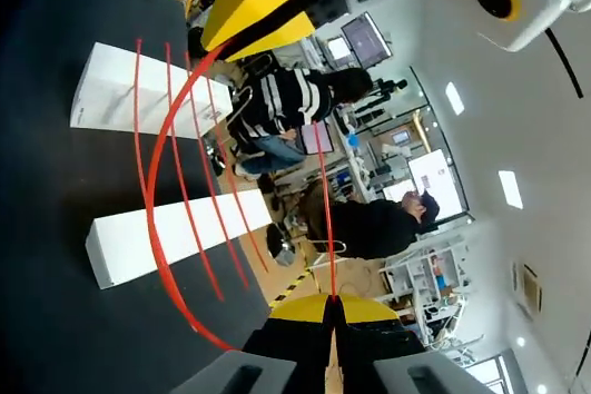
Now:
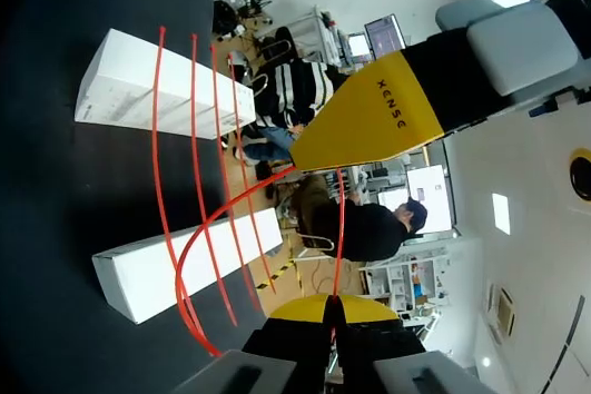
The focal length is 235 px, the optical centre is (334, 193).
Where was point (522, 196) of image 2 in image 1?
[526, 167]
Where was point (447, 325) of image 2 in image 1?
[475, 311]
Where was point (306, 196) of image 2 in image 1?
[310, 200]
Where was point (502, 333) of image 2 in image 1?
[532, 309]
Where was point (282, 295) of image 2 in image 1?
hidden
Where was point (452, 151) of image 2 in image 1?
[451, 135]
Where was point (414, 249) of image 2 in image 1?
[431, 242]
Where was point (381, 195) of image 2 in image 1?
[386, 190]
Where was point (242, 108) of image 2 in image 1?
[217, 100]
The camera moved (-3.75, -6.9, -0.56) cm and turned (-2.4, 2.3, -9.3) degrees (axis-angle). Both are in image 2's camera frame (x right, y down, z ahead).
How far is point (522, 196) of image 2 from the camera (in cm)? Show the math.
Same point in image 1: (526, 167)
Lens distortion: too large to triangulate
Estimated depth ≈ 226.4 cm
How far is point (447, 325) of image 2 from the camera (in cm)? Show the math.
Same point in image 1: (475, 311)
Lens distortion: too large to triangulate
Estimated depth ≈ 410.6 cm
